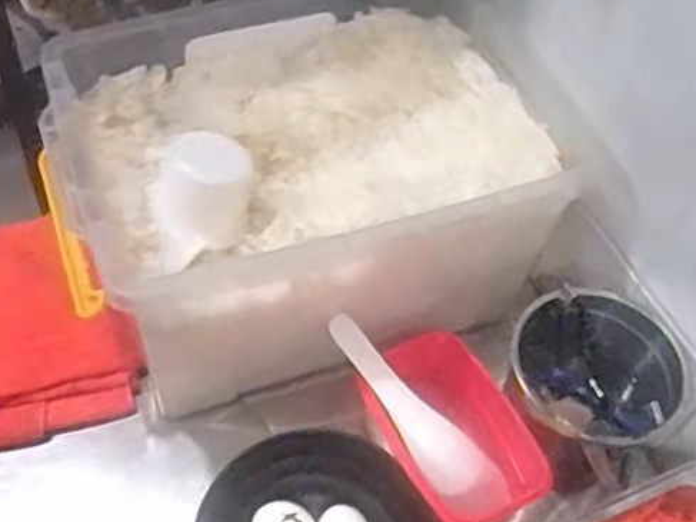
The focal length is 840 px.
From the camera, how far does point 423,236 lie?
0.629m

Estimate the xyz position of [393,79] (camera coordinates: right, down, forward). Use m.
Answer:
(0.042, -0.170, 0.796)

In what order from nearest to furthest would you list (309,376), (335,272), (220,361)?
1. (335,272)
2. (220,361)
3. (309,376)

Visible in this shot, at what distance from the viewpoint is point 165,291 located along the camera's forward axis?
0.556m

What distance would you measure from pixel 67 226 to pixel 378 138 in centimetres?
30.9

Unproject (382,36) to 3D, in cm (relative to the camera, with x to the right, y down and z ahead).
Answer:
(3.2, -21.2, 80.6)

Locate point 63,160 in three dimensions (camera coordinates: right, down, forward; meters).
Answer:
(-0.219, -0.077, 0.640)

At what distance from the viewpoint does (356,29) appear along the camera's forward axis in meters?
0.801

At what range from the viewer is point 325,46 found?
79.2 cm

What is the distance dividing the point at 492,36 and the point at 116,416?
0.486 m

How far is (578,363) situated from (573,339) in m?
0.023

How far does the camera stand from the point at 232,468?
66.2 centimetres

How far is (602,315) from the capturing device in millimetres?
710

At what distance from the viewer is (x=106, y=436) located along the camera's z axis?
743 millimetres

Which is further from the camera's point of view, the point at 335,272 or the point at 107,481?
the point at 107,481

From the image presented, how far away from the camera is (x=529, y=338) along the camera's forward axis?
734mm

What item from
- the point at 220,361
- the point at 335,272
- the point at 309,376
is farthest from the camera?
the point at 309,376

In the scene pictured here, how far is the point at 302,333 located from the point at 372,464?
0.119 m

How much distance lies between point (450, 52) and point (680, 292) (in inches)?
11.52

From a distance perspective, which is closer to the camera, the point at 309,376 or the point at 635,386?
the point at 635,386

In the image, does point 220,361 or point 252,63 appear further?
point 252,63

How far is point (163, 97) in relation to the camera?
75.4cm

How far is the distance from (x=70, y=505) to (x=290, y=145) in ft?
1.207
